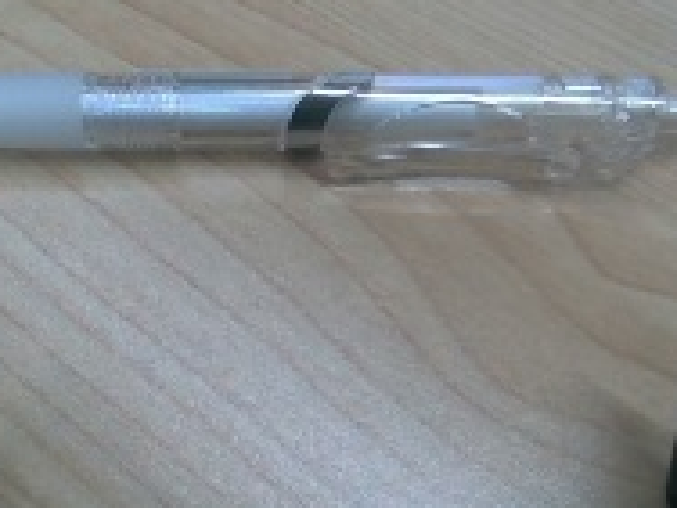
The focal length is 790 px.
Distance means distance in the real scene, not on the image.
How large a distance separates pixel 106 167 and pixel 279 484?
0.056m

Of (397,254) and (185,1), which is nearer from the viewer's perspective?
(397,254)

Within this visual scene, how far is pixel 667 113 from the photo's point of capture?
12.5cm

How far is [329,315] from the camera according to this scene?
111 millimetres

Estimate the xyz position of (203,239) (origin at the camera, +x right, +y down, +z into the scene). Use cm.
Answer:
(-2.0, -0.2, 11.5)

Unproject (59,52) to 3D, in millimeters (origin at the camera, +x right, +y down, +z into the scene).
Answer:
(-48, -34, 132)

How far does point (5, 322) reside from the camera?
10.5 cm

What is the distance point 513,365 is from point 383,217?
29 millimetres

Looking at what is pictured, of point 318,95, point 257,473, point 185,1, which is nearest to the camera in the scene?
point 257,473

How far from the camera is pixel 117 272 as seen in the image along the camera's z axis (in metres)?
0.111

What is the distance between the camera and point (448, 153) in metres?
0.122

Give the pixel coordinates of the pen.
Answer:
[243,113]

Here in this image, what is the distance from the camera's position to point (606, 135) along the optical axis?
0.404 ft

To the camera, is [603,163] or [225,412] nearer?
[225,412]

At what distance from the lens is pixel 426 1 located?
0.145 meters

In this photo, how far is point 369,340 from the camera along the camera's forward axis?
0.359 feet

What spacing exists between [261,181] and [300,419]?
0.039m

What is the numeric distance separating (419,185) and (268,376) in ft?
0.129
